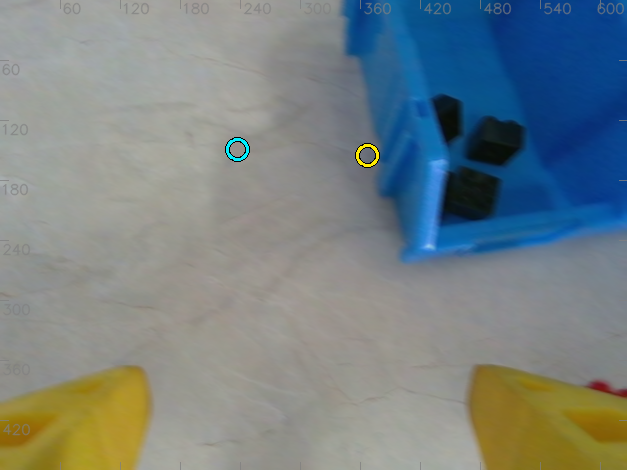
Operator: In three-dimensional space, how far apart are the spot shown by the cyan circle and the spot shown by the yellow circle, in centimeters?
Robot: Around 10.6 centimeters
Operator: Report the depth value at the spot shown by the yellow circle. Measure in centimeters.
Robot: Around 33.5 centimeters
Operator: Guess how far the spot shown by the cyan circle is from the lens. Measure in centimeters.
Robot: Around 33.1 centimeters
